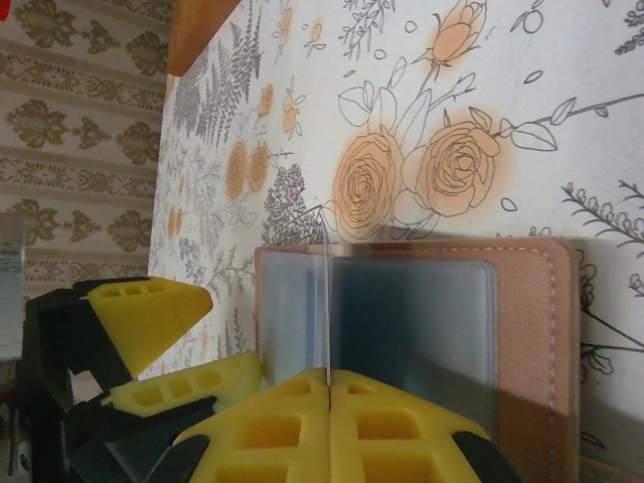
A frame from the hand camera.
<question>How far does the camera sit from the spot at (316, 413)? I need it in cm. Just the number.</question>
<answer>7.0</answer>
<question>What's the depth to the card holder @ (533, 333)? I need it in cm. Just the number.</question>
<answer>7.8</answer>
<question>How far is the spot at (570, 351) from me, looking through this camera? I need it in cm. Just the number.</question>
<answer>7.2</answer>
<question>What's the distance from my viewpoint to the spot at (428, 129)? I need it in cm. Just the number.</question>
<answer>11.8</answer>
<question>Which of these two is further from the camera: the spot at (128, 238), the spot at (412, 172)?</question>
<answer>spot at (128, 238)</answer>
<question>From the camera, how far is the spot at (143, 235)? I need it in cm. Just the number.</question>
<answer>63.7</answer>
